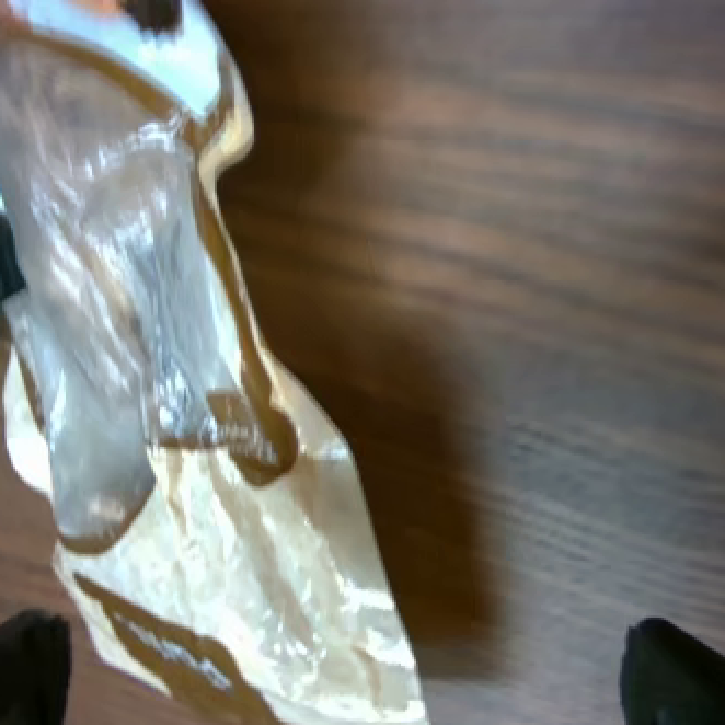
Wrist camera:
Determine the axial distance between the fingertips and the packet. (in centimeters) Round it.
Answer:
8
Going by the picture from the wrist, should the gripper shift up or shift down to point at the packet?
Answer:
up
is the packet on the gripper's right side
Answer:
no
